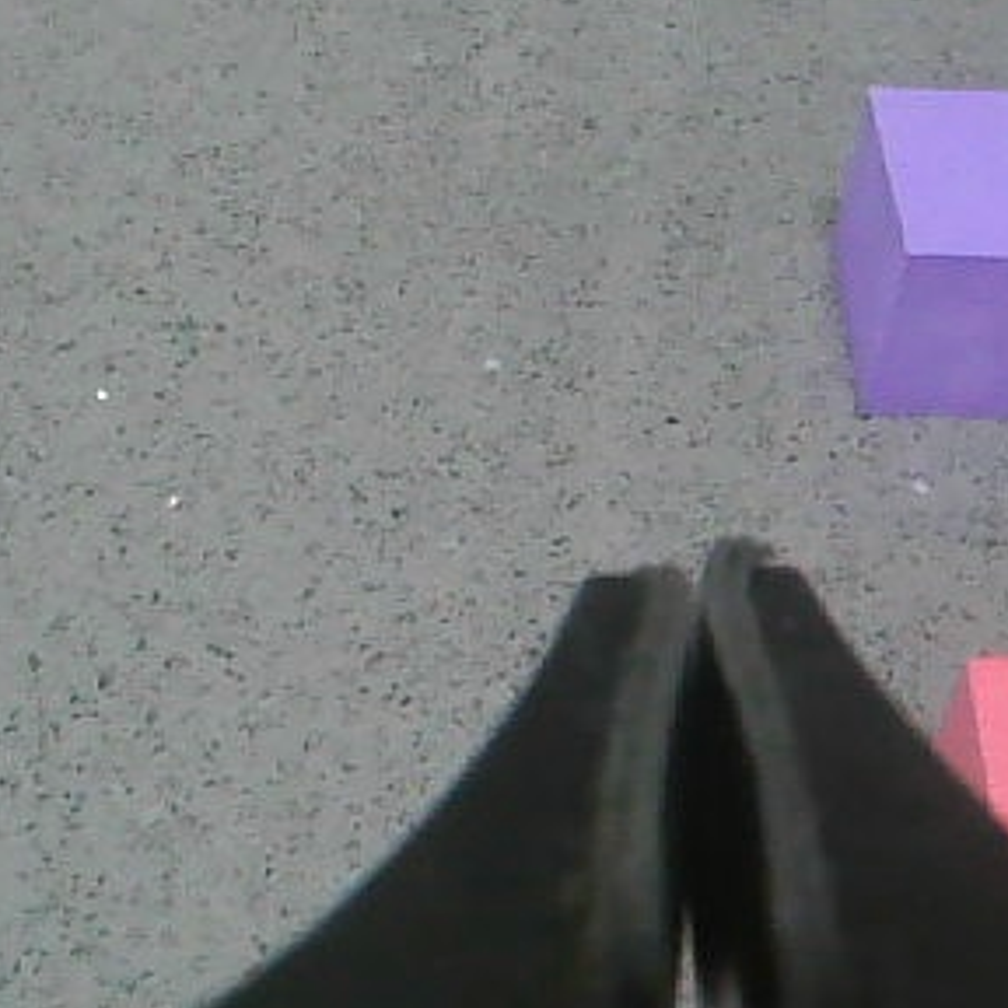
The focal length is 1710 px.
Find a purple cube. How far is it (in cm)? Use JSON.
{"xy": [992, 243], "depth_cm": 40.4}
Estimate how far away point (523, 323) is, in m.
0.45
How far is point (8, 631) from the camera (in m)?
0.38
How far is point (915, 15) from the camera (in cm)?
56.6
